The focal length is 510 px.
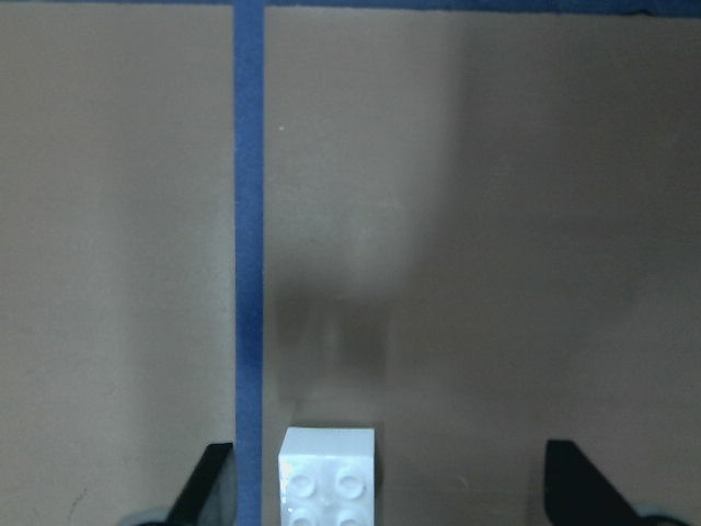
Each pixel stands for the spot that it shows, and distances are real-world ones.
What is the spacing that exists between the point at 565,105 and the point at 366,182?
0.07 meters

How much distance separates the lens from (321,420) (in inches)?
7.45

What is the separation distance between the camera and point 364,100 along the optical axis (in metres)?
0.17

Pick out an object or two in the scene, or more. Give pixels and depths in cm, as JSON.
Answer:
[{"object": "block", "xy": [325, 478], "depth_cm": 17.3}]

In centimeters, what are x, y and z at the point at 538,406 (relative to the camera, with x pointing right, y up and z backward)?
(6.6, -5.0, -18.2)

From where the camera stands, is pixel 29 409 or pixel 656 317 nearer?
pixel 656 317

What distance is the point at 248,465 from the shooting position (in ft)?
0.64

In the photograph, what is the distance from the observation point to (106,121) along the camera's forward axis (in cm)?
17.4

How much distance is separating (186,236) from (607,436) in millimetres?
166

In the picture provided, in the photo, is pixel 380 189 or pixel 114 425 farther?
pixel 114 425

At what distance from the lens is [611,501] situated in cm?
11.2

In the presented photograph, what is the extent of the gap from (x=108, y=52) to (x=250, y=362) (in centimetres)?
11.7

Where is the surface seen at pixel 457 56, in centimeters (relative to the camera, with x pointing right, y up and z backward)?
(3.3, 6.7, -16.2)

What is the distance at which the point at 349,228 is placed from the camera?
6.88 inches

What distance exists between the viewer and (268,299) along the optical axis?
0.18m

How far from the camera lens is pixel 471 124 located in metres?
0.17

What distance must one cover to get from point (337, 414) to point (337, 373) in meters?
0.02

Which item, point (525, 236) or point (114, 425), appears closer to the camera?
point (525, 236)
